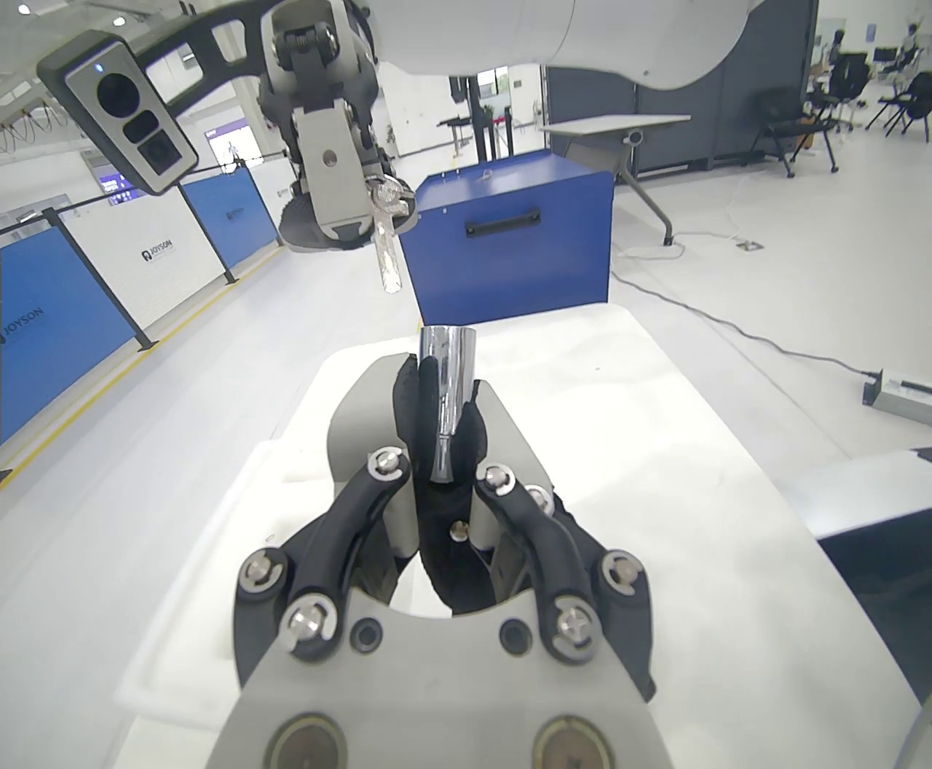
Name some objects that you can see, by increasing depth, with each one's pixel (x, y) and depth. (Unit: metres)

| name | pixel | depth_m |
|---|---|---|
| white folding table | [764, 657] | 0.219 |
| blue metal box | [519, 235] | 0.670 |
| white folding table | [622, 132] | 1.917 |
| dark gray partition | [774, 48] | 2.753 |
| black office chair | [782, 116] | 2.992 |
| white barrier panel | [152, 252] | 3.150 |
| blue barrier panel | [229, 207] | 4.102 |
| white barrier panel | [274, 178] | 4.816 |

